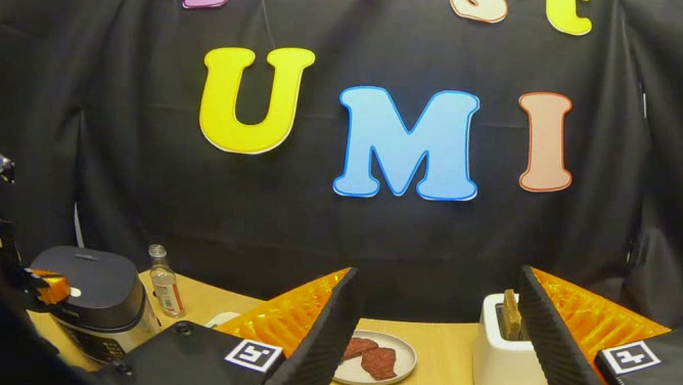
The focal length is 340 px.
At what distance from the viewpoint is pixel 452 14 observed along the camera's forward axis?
28.30 inches

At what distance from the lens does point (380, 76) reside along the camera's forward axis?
0.759 meters

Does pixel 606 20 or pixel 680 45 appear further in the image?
pixel 606 20

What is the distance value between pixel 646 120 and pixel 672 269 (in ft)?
1.726

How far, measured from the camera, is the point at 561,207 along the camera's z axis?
0.730 metres

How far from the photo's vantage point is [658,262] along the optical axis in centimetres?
57.0

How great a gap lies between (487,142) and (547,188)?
8.60 inches

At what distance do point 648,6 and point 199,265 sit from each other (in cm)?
167.3

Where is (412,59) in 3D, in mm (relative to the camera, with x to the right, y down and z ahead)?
(166, -374, 745)

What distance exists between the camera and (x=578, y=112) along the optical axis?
2.284ft

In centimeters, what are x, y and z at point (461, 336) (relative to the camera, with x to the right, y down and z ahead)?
(23.6, 38.2, 64.7)

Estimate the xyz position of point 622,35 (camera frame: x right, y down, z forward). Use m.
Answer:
(0.867, -0.550, 0.635)

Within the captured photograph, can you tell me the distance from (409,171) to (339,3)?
0.544 meters

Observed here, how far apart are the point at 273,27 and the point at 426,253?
781 millimetres

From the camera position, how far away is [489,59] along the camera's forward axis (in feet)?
2.353

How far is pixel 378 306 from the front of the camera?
82.8cm

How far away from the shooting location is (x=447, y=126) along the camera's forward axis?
2.432 feet

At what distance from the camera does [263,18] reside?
0.778 metres

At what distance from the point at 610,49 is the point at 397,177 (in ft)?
2.646
